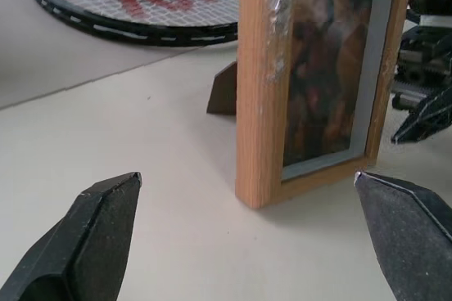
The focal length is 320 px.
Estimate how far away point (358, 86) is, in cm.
21.6
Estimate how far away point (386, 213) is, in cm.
8.4
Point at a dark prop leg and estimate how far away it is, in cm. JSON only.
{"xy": [223, 93], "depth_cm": 26.4}
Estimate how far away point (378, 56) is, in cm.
21.1
